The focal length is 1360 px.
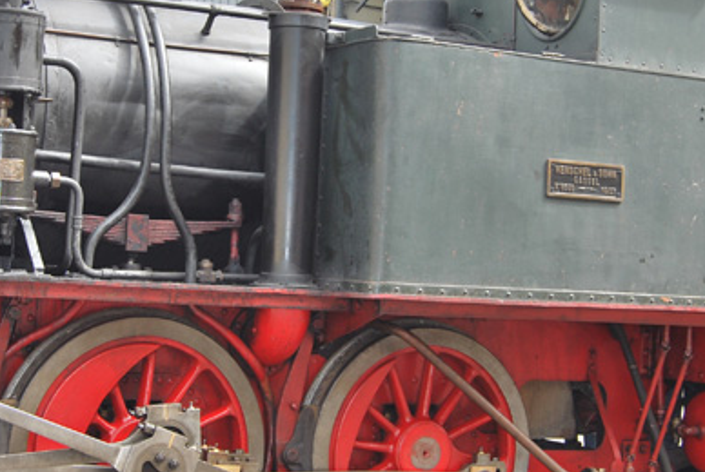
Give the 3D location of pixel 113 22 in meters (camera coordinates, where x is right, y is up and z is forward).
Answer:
(-0.97, 0.87, 5.46)

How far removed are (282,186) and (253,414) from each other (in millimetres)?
897

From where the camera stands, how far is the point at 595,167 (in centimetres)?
554

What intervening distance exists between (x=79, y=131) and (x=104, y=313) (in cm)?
68

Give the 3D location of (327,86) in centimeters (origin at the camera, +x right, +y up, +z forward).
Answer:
(-10, 60, 542)

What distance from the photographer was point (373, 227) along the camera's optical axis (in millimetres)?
5114

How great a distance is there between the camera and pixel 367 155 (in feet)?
16.9

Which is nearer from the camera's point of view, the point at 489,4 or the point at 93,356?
the point at 93,356

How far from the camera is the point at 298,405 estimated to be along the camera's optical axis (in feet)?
17.9

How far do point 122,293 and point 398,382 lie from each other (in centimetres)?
129

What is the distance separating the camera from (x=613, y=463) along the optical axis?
6106 mm

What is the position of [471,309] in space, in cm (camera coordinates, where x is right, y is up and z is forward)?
(46, -29, 538)

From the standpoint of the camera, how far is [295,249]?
17.4 feet

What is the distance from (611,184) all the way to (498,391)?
0.97 m

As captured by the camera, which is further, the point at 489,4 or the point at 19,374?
the point at 489,4

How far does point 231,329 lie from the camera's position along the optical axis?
5.39 m

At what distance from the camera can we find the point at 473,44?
5.90m

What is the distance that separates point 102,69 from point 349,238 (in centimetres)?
119

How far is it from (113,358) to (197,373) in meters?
0.33

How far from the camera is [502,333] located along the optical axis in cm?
582
